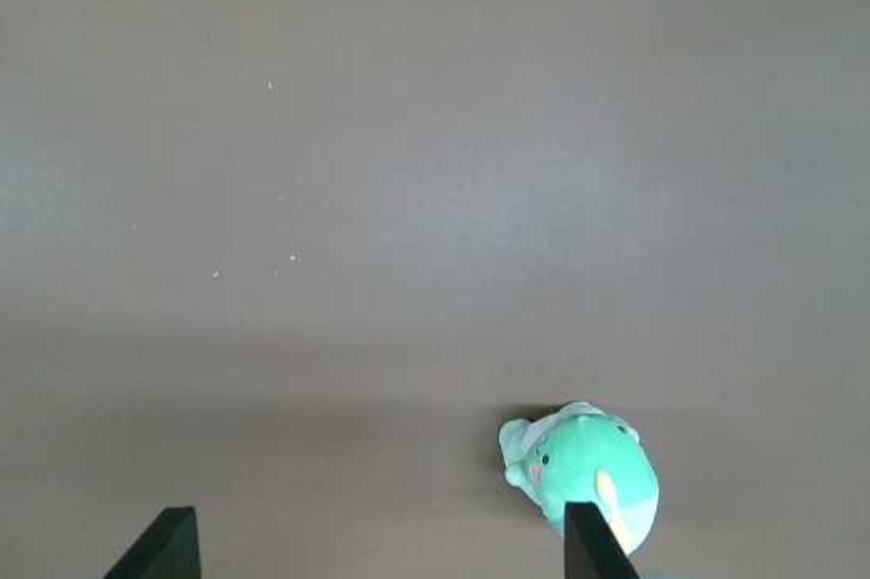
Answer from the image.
Depth-wise, along the approach, the green plush toy lies in front of the fingers by 31.0 centimeters.
The side of the gripper that the green plush toy is on is the right.
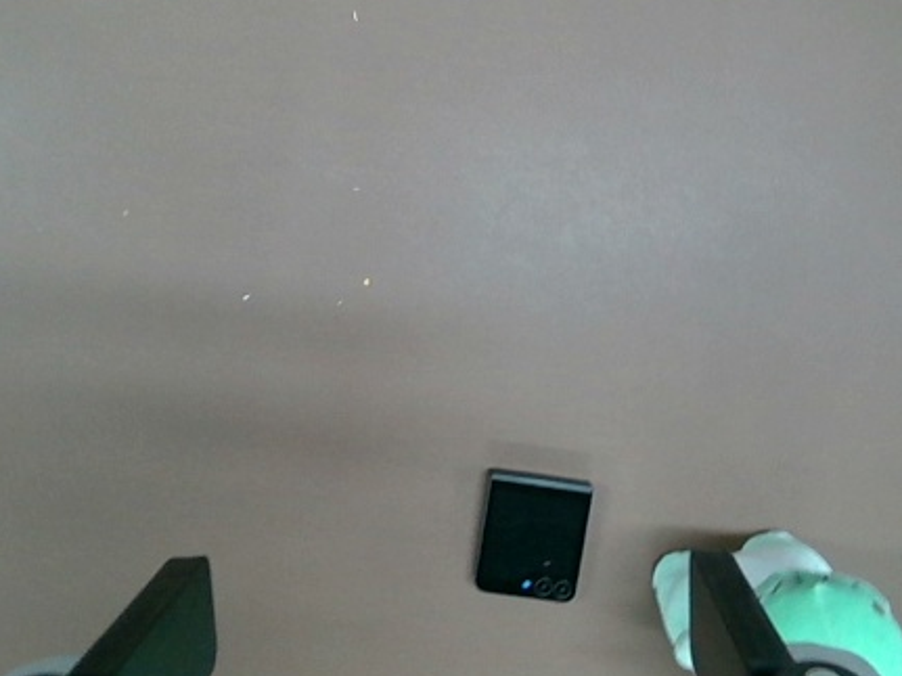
Depth-wise, along the approach, the phone near (534, 536) lies in front of the fingers by 37.5 centimeters.
The side of the gripper that the phone near (534, 536) is on is the right.
